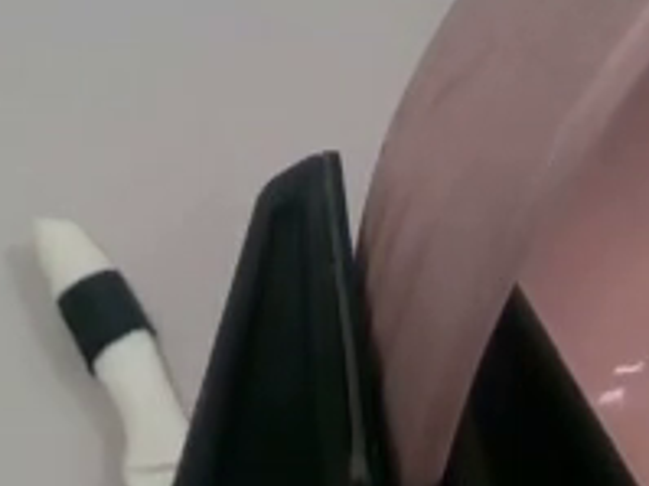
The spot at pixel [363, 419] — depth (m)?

0.084 m

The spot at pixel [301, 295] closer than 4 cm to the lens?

no

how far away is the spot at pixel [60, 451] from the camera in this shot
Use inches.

11.4 in

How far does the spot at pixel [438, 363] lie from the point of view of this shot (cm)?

7.7 cm

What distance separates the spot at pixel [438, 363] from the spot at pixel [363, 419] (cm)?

1.0 cm

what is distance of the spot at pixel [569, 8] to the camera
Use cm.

8.0 cm

